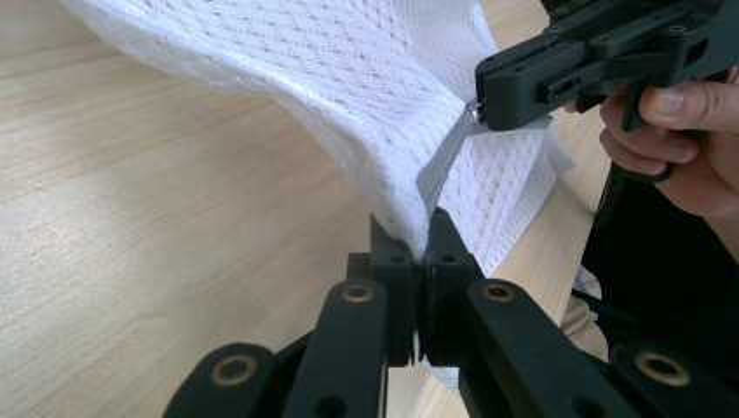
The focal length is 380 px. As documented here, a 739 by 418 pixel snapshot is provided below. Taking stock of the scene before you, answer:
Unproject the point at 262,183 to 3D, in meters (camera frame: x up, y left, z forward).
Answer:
(0.009, 0.037, 0.133)

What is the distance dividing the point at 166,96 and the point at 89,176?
35 mm

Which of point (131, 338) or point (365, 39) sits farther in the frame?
point (365, 39)

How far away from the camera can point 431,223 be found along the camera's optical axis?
98 millimetres

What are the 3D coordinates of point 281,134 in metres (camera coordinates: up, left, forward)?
(0.028, 0.033, 0.144)

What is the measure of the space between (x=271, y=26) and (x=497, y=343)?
0.433ft

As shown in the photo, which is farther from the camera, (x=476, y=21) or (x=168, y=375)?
(x=476, y=21)

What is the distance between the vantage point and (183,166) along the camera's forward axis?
0.12 metres

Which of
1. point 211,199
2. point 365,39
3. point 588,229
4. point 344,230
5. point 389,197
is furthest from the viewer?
point 588,229

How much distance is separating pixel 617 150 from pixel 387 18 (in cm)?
14.3

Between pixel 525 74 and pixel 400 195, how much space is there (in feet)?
0.25

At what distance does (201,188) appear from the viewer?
0.389 ft

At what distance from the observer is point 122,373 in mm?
92

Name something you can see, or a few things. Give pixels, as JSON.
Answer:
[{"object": "mesh bag", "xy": [349, 79]}, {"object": "zipper strip", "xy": [445, 161]}]

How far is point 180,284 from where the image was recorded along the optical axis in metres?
0.11

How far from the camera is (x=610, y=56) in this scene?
133 mm

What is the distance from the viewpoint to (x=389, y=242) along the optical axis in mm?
89

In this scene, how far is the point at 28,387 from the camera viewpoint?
82mm
